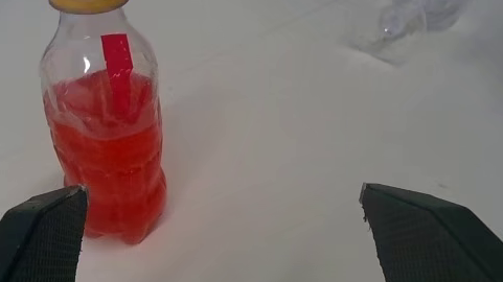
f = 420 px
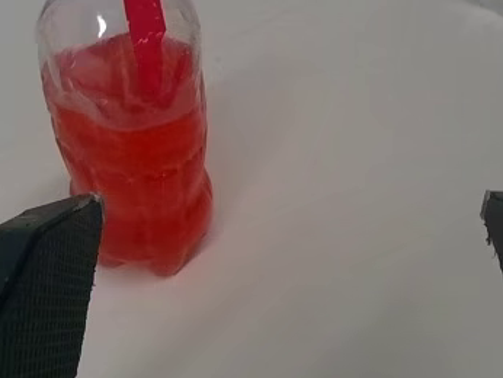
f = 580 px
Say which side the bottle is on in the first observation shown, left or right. left
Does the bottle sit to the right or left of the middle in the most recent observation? left
